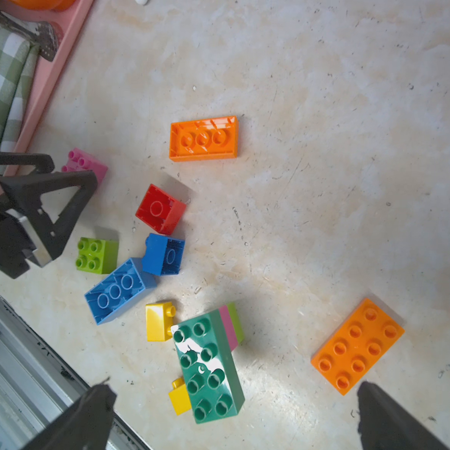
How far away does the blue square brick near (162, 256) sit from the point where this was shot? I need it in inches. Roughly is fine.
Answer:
Around 8 in
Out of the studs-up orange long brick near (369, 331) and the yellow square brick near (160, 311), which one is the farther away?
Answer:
The yellow square brick
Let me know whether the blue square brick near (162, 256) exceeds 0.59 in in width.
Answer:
Yes
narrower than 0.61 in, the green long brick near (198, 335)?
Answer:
No
